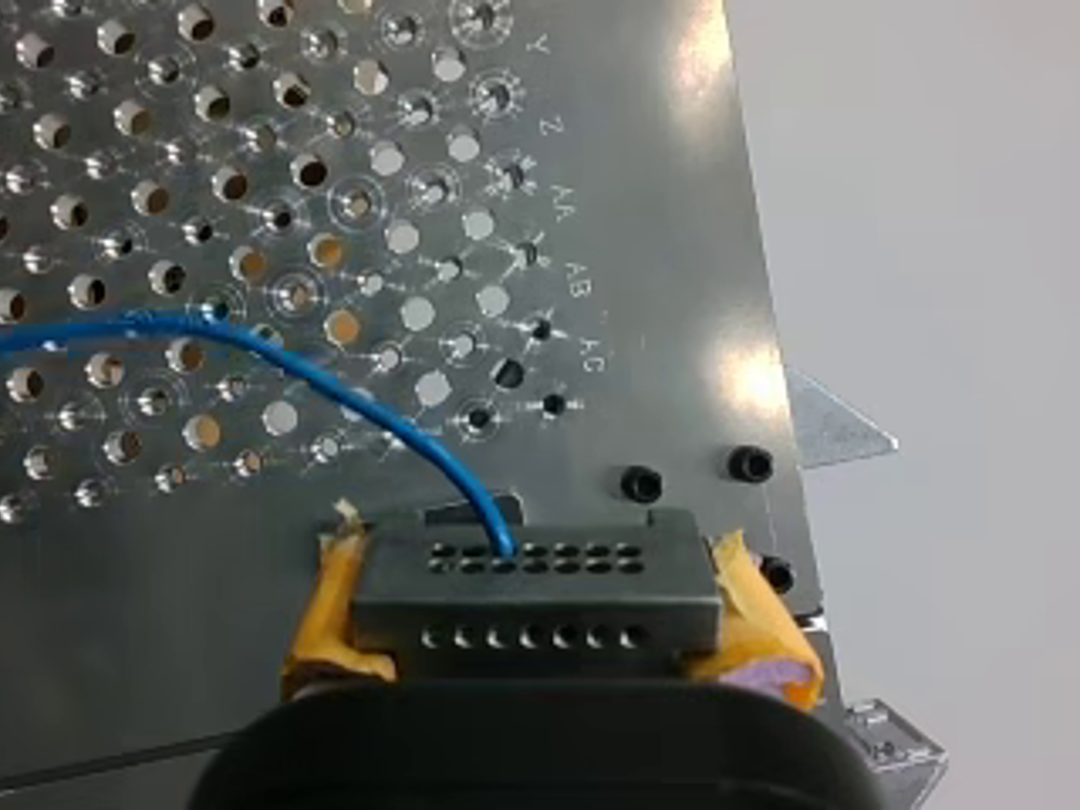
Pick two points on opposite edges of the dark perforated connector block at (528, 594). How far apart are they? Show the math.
Actual span ≈ 3.9 cm
Endpoints: (355, 598), (716, 591)
Apparent span = √((716 − 355)² + (598 − 591)²) = 361 px
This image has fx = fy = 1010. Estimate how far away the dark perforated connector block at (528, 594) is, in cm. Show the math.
Distance from the camera = focal length × actual span ÷ apparent span = 1010 × 3.9 ÷ 361 = 10.9 cm
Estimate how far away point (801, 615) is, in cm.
27.4
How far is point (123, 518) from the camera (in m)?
0.26
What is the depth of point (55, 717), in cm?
26.3
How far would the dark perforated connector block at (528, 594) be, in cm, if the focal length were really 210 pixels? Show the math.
Distance from the camera = focal length × actual span ÷ apparent span = 210 × 3.9 ÷ 361 = 2.3 cm
